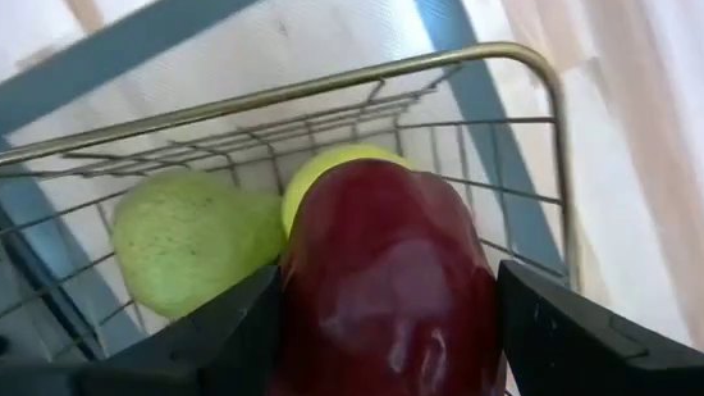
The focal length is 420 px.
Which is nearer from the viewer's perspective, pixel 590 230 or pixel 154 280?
pixel 154 280

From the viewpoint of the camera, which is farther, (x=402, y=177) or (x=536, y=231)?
(x=536, y=231)

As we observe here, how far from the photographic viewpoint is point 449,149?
0.264m

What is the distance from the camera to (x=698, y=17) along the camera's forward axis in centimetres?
25.9

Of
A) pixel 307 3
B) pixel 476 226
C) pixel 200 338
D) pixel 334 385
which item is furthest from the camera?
pixel 476 226

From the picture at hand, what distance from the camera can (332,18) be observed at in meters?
0.243

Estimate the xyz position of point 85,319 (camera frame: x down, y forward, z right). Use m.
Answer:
(0.081, 0.267, -0.177)

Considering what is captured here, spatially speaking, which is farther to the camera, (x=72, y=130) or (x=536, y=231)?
(x=536, y=231)

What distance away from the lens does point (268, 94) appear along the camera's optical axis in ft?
0.406

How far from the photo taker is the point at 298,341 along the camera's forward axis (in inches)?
3.66

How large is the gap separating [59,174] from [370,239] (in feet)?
0.772

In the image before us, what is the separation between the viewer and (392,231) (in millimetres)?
95

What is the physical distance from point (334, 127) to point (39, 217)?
0.193 metres

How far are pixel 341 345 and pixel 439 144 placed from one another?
0.641ft

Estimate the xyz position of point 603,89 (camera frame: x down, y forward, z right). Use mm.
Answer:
(-68, 264, 158)

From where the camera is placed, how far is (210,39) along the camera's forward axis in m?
0.240

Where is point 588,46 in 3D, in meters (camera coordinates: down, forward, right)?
(-0.092, 0.258, 0.144)

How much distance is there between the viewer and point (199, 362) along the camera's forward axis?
0.059m

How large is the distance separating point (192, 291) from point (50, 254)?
5.43 inches

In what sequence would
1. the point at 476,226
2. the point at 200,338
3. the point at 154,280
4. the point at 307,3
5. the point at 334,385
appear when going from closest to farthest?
the point at 200,338
the point at 334,385
the point at 154,280
the point at 307,3
the point at 476,226

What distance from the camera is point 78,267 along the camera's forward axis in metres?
0.261

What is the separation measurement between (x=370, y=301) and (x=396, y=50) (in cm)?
19.6

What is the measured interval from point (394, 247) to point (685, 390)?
54 mm
